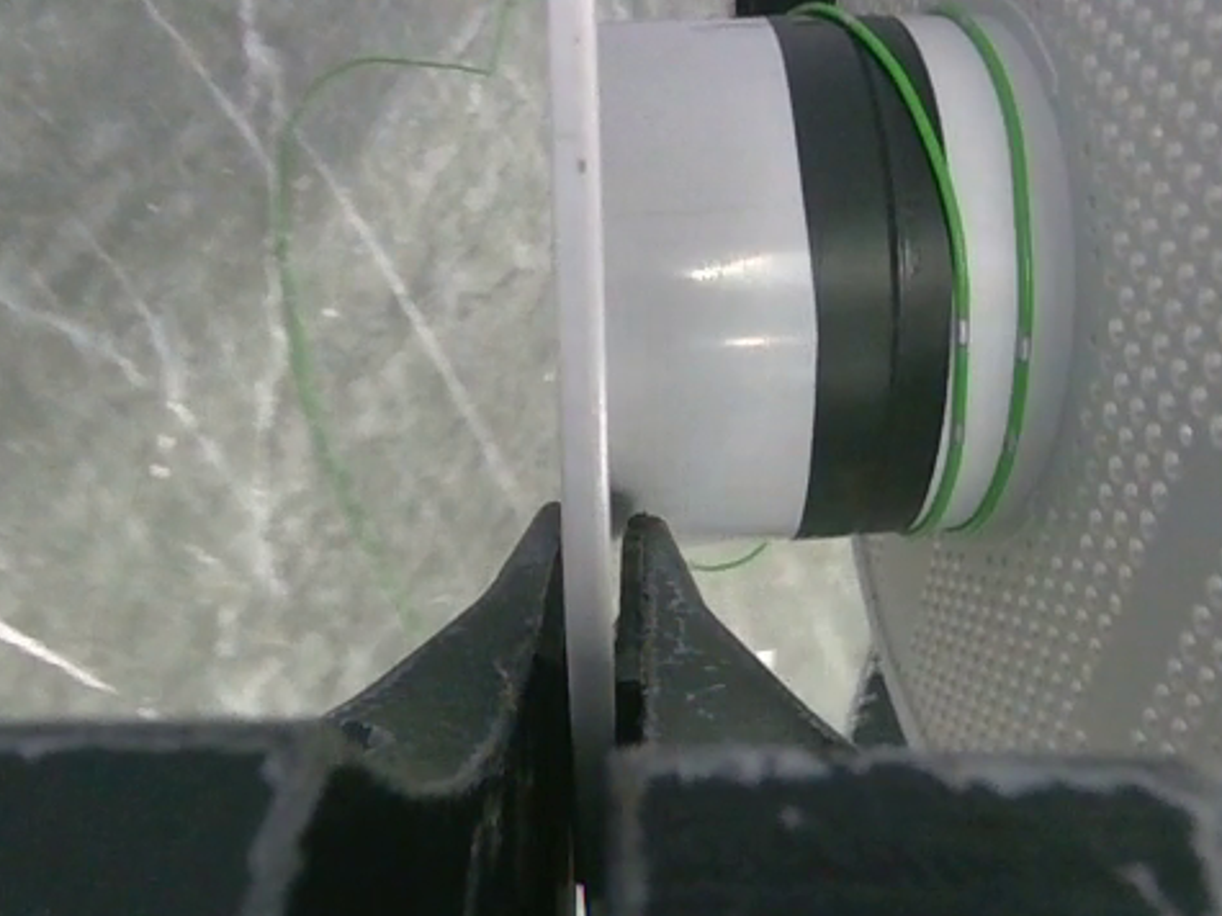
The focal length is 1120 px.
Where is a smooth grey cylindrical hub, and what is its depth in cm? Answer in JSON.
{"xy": [811, 353], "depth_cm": 14.2}
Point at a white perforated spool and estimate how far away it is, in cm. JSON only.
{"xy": [1166, 618], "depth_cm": 12.8}
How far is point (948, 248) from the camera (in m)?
0.14
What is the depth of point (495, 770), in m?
0.07
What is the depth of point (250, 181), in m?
0.43
